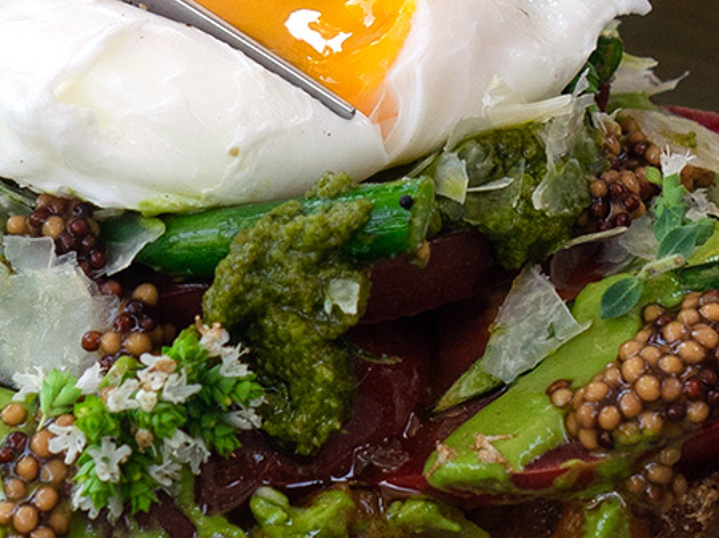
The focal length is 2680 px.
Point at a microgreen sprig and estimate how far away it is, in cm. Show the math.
Pixel: (149, 420)
Opposite edges: (71, 463), (245, 366)
Size in pixels = sqrt((245 - 71)**2 + (463 - 366)**2) = 199 px
Physical size ~ 2.0 cm
Distance from the camera = focal length * physical size / size in pixels = 2680 * 2.0 / 199 = 26.9 cm
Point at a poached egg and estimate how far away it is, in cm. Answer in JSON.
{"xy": [240, 115], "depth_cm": 28.6}
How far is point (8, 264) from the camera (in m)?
0.289
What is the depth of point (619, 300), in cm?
28.7
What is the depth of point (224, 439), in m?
0.274
